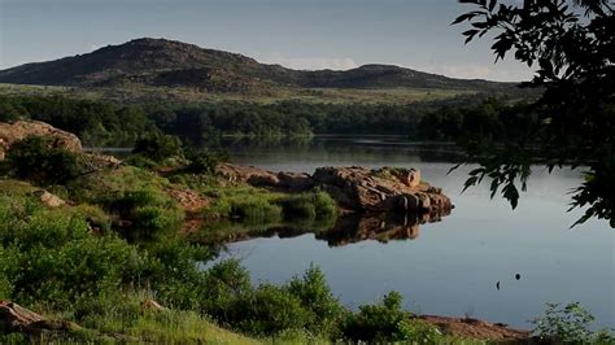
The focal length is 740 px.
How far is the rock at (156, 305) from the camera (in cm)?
994.5
